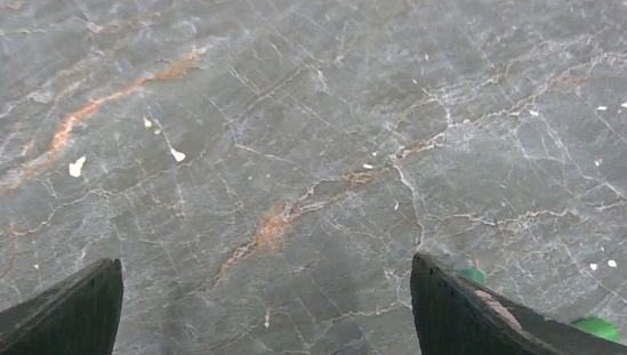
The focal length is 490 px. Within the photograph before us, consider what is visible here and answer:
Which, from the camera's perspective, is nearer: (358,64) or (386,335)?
(386,335)

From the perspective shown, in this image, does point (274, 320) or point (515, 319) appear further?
point (274, 320)

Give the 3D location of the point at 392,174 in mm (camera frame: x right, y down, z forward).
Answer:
(33, -1, 217)

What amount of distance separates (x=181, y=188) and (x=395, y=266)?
0.10 metres

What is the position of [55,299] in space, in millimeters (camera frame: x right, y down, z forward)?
(-56, 27, 102)

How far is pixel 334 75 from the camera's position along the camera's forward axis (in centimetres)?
24.2

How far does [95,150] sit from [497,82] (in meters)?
0.19

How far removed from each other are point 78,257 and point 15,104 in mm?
93

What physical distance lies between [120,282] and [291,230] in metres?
0.08

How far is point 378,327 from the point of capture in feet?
0.62

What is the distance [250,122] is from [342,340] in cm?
10.6

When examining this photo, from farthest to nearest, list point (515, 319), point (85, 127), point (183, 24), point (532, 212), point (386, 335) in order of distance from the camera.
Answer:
point (183, 24), point (85, 127), point (532, 212), point (386, 335), point (515, 319)

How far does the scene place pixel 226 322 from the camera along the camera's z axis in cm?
18.8

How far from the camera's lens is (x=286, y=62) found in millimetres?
245

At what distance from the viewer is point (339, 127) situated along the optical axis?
22.8cm

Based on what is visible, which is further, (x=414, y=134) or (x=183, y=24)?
(x=183, y=24)

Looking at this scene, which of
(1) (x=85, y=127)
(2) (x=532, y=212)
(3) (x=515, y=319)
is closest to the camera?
(3) (x=515, y=319)

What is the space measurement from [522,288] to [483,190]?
43 millimetres

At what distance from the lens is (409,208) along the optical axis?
0.21 meters

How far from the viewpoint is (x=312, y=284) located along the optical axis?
0.20 meters

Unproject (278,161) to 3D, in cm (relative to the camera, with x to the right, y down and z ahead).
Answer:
(-1.6, -0.7, 22.0)

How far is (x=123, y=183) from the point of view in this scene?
0.21 metres

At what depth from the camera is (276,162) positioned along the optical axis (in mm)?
220
